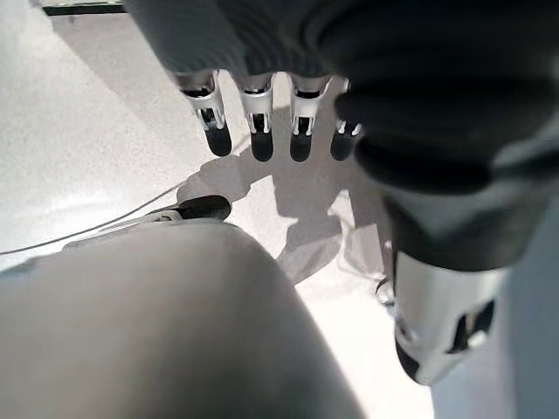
Can you tell me which is farther away, the point at <33, 86> or the point at <368, 223>? Tell me briefly.

The point at <368, 223> is the more distant one.

How far apart, point to point, are the point at <113, 151> and the point at <312, 209> in millimeters? Tell me briefly.

500 mm or so.

Give me the range from the camera to the point at <297, 257>. (in millimeters) Tell me briefly.

It's about 748 mm away.

Where along the depth axis is the point at <312, 209>, counting from the camera in millimeters? Tell me briefly.

Close to 746 mm.

Check whether the distance from the camera to the point at <113, 151> is below 1200 mm. Yes or no?

Yes.

If I'm looking through this camera, how far away is the point at <292, 233> in millimeters? Tell me briefly.

738 mm.

How far off is the point at <368, 223> from the point at <33, 86> in millimeters? Tell me briefly.

It's about 855 mm.

